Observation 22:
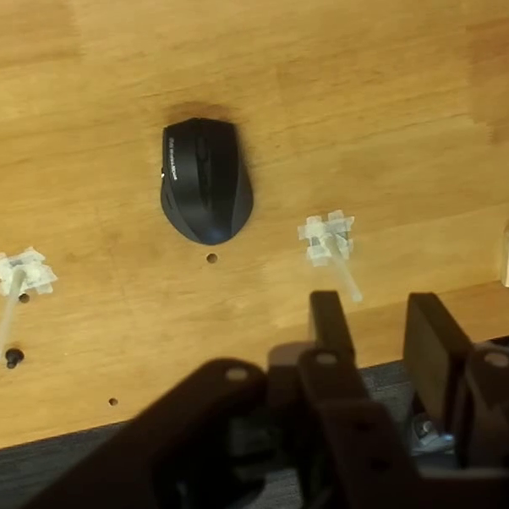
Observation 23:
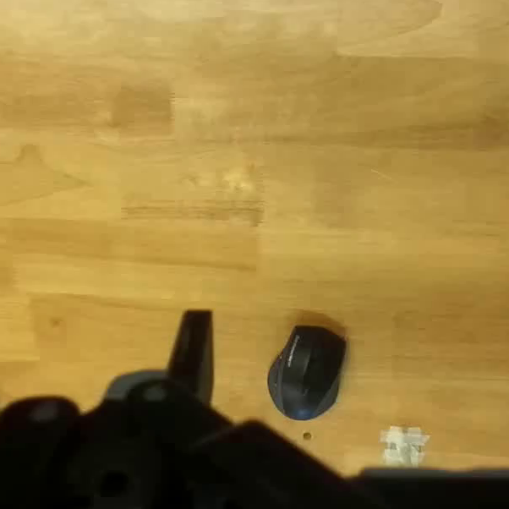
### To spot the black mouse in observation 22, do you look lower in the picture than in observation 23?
no

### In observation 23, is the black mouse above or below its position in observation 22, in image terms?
below

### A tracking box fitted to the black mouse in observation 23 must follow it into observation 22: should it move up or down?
up

